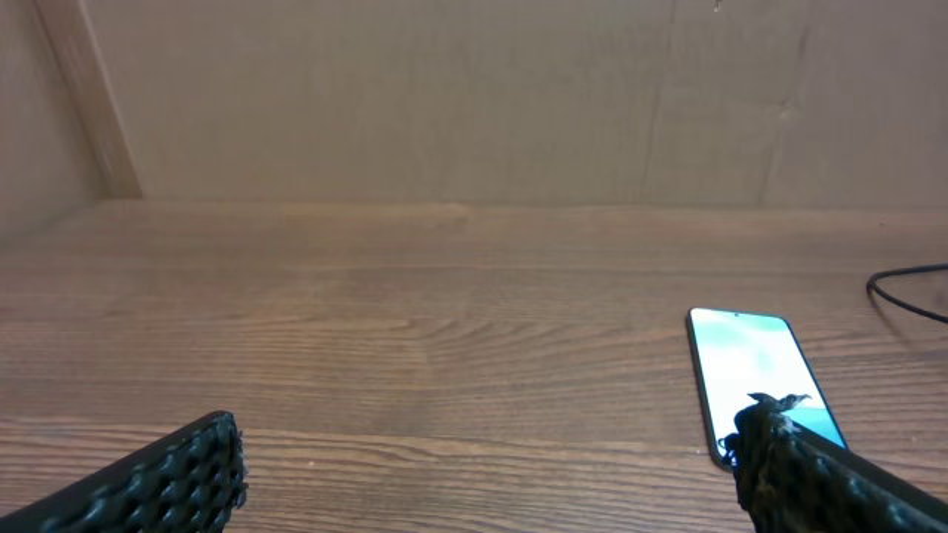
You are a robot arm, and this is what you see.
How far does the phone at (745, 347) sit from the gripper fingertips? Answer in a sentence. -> It measures 33.3 centimetres.
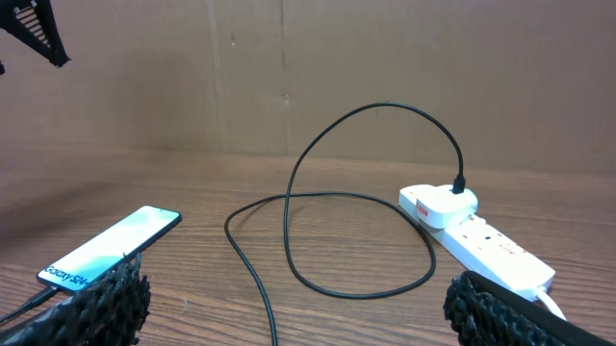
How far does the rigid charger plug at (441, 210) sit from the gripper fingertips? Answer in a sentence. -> It measures 31.4 centimetres.
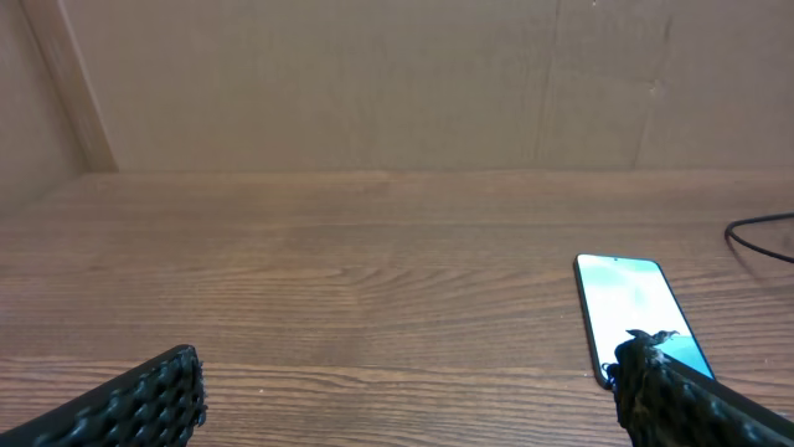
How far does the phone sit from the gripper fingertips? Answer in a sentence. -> It measures 32.1 centimetres.
